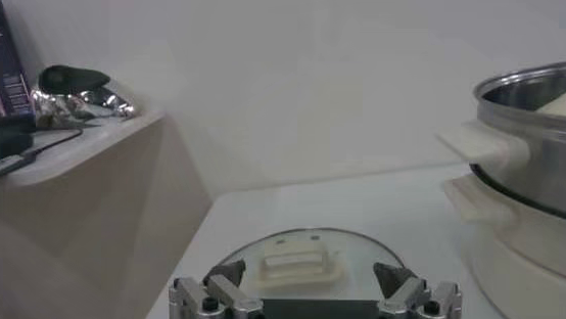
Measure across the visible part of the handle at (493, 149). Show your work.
Real size ≈ 7.1 cm
Opposite edges: (449, 130), (525, 163)
Apparent size = sqrt((525 - 449)^2 + (163 - 130)^2) = 83 px
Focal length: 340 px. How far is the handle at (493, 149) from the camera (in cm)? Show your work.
Distance = focal length * real size / apparent size = 340 * 7.1 / 83 = 29.1 cm
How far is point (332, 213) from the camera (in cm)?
59.4
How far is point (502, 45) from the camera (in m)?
0.599
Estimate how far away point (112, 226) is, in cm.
81.6
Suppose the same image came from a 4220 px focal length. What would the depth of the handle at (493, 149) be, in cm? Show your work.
Distance = focal length * real size / apparent size = 4220 * 7.1 / 83 = 361.0 cm
